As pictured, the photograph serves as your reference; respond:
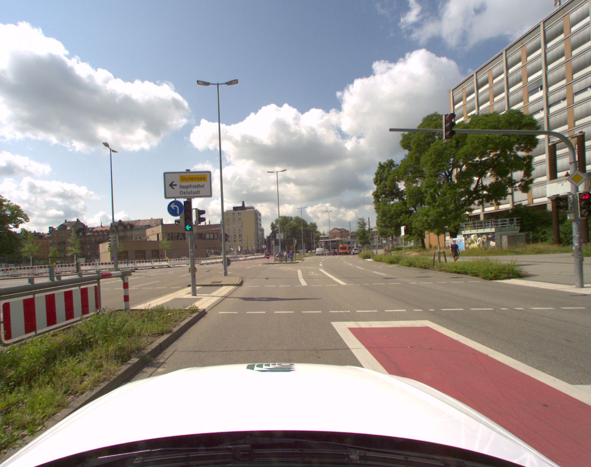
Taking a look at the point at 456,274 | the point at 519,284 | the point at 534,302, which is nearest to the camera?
the point at 534,302

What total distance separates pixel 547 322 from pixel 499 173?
1596 inches

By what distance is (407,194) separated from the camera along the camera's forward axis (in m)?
43.8

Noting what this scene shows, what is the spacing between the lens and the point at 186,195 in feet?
34.3

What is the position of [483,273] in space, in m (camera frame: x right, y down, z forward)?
(8.49, 1.86, 14.34)

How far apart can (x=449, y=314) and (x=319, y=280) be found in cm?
862

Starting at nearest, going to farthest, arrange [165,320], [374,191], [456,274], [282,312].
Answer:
1. [165,320]
2. [282,312]
3. [456,274]
4. [374,191]

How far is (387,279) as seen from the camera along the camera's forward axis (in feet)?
50.4

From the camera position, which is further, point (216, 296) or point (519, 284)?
point (519, 284)

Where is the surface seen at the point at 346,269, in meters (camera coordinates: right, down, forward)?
(3.83, 2.84, 23.34)

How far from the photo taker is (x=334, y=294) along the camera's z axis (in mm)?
10598

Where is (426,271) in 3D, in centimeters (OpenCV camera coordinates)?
(836, 251, 2000)

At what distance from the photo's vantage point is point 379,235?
32675 millimetres

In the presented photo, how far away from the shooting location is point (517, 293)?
10189 millimetres

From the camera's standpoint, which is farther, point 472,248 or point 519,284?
point 472,248

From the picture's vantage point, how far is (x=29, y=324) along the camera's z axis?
13.0ft

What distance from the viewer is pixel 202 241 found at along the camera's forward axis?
196ft

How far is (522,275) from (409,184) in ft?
104

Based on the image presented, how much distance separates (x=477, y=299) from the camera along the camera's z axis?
9059mm

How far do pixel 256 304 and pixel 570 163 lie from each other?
210ft

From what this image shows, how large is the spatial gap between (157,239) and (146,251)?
4649mm

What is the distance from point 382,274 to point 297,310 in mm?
12098

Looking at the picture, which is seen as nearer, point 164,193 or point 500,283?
point 164,193
